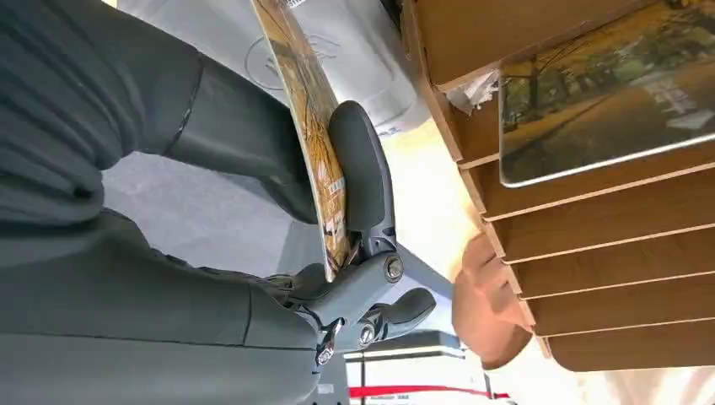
What's the depth of point (571, 353) in this frame in centimeters? -> Maybe 19.1 cm.
How far does point (576, 295) lie from the point of view of this shot in centimeters? -> The depth is 17.7 cm.
Distance from point (486, 187) to point (576, 295) in centimeters? -> About 8.2 cm apart.
Estimate how far from the lens point (405, 199) is. (Unit: centimeters) -> That's 30.2 cm.
Tell me the distance from the viewpoint to point (679, 301). (Unit: centimeters) -> About 15.8 cm.
